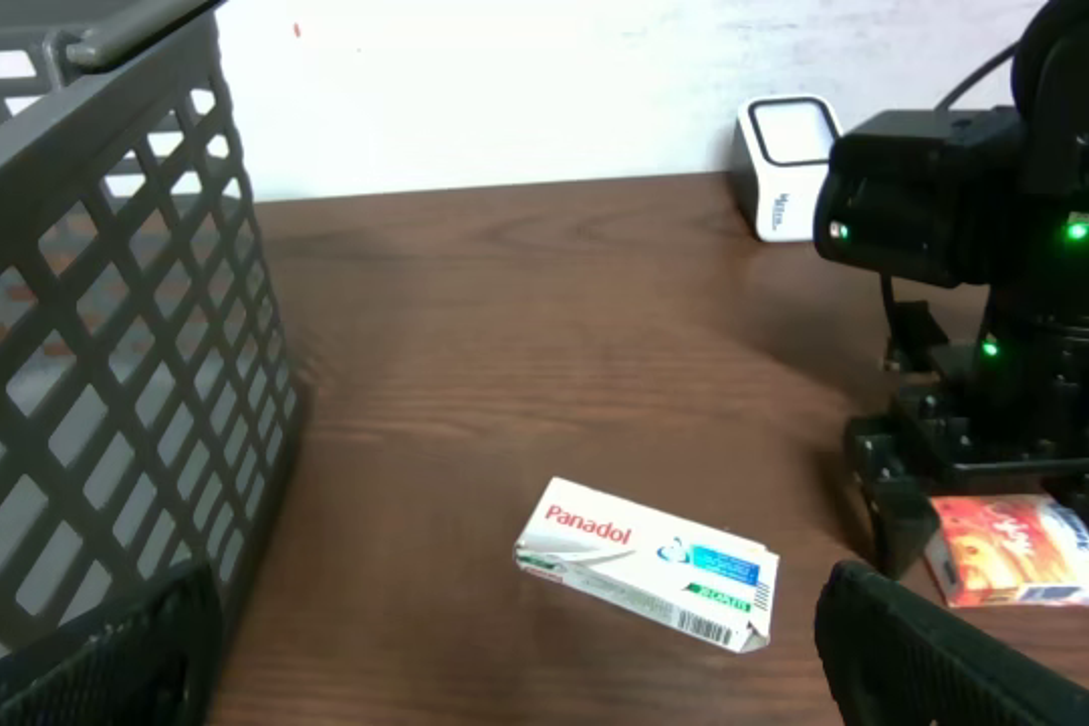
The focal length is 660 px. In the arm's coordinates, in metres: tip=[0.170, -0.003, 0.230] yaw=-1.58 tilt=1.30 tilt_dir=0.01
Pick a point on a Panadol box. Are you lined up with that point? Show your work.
Panadol box: pixel (684, 573)
Where the gripper would land, going straight down: below the picture
Offset right in the picture ~ 0.073 m
Offset up in the picture ~ 0.127 m
Picture right, in the arm's axes = (cos(yaw), sin(yaw)) = (cos(-1.58), sin(-1.58)) = (-0.009, -1.000)
Picture up, in the arm's axes = (-sin(yaw), cos(yaw)) = (1.000, -0.009)
Move = offset right * picture right + offset up * picture up = 0.073 * (-0.009, -1.000) + 0.127 * (1.000, -0.009) = (0.126, -0.074) m
Goal = tip + move = (0.170, -0.003) + (0.126, -0.074) = (0.296, -0.077) m
Length of the move = sqrt(0.126**2 + (-0.074)**2) = 0.146 m
Lined up (within 0.02 m)? 0.146 >= 0.02, so no
